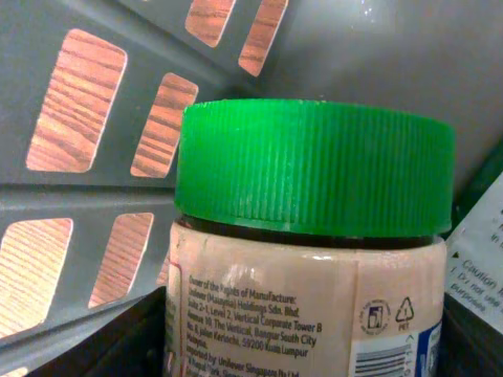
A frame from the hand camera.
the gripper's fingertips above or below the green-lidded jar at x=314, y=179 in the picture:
below
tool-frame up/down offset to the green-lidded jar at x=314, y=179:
1.9 inches up
